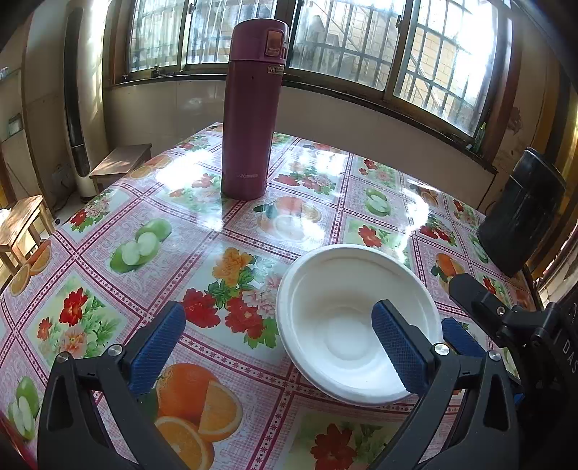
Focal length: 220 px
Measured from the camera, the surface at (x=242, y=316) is 0.171 m away.
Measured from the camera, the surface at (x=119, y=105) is 1.158 m away.
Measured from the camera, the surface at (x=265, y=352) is 0.150 m away.
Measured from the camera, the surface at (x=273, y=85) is 0.201 m away.
